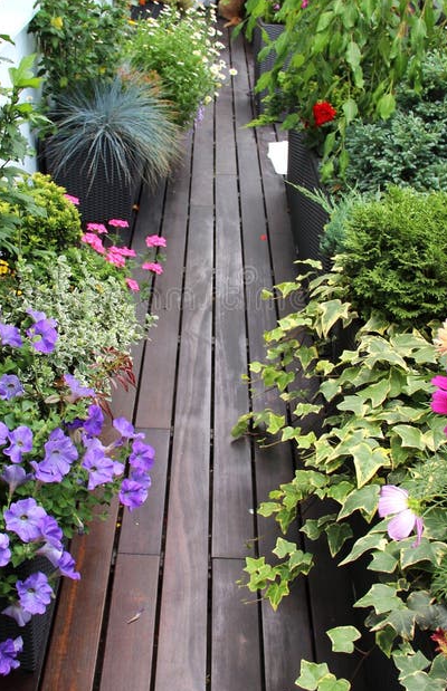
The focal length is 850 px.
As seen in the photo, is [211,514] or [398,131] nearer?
[211,514]

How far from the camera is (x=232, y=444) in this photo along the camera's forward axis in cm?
251

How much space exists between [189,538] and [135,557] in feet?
0.48

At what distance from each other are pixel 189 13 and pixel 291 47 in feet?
4.72

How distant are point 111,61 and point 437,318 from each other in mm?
2210

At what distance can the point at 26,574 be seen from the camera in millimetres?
1639

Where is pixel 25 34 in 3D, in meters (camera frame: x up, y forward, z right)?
(1.26, 3.36, -0.80)

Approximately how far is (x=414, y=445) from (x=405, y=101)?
1694 millimetres

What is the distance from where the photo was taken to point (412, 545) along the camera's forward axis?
149 cm

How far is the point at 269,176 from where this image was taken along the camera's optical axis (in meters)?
4.42

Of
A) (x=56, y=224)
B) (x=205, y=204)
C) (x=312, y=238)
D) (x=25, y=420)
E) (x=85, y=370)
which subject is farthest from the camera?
(x=205, y=204)

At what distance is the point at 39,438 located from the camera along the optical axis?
5.69 feet

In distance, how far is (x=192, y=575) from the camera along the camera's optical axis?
2069 millimetres

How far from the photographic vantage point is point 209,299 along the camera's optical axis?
328 cm

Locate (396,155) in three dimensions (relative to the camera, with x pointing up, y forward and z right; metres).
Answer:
(0.62, 2.77, 0.56)

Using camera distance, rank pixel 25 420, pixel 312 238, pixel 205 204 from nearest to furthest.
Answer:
pixel 25 420, pixel 312 238, pixel 205 204

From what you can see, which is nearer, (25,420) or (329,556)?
(25,420)

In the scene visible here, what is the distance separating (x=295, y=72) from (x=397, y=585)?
237 cm

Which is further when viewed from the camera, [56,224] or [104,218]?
[104,218]

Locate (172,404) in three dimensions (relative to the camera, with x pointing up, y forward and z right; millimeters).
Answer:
(-183, 2668, -159)

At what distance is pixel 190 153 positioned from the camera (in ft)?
15.4

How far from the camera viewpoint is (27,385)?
193 cm

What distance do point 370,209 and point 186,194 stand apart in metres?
2.05
